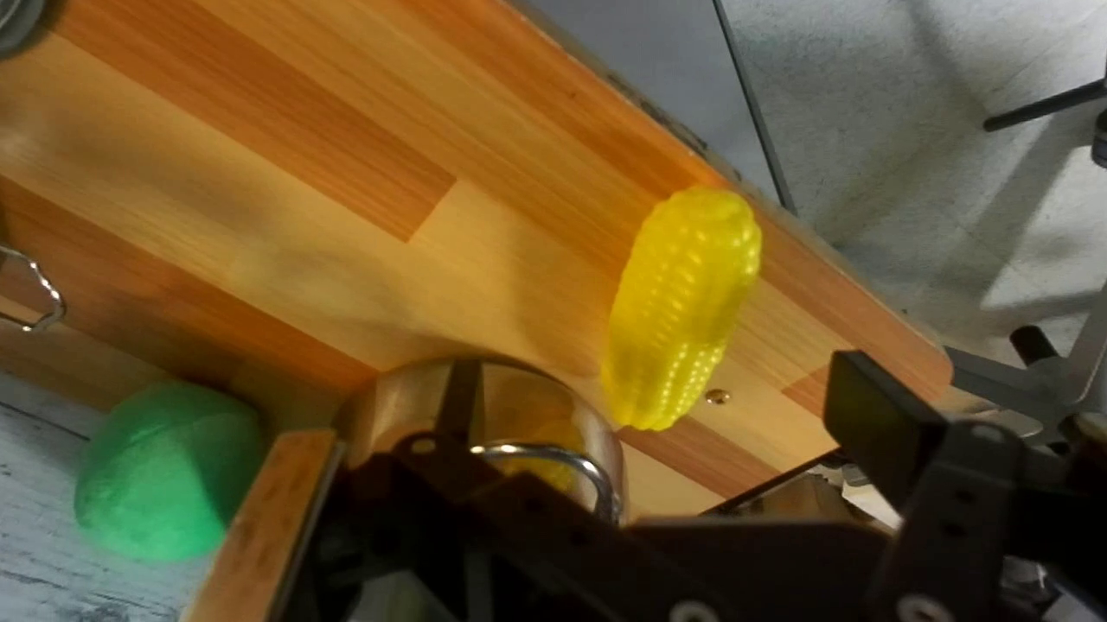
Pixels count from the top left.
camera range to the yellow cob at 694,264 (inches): 5.8
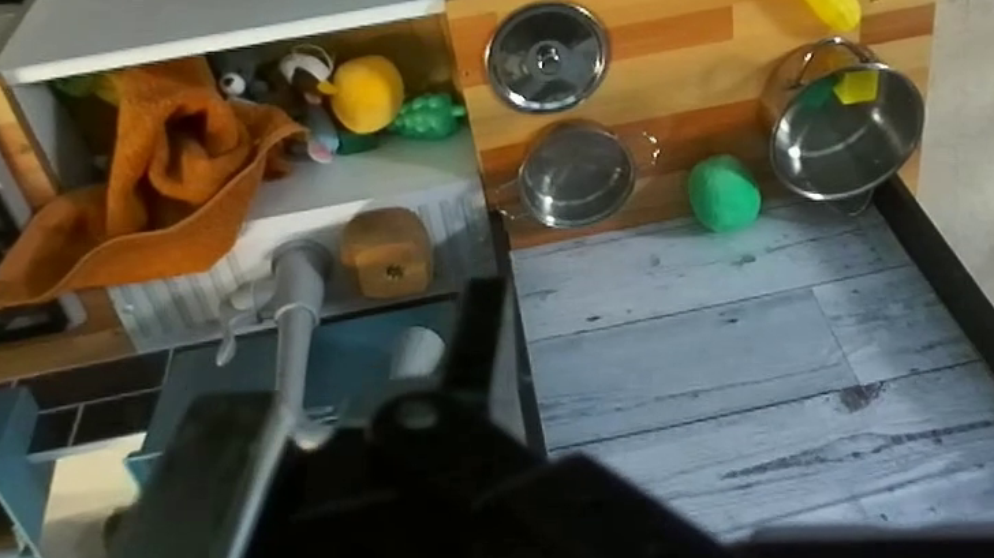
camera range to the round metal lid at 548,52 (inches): 30.5
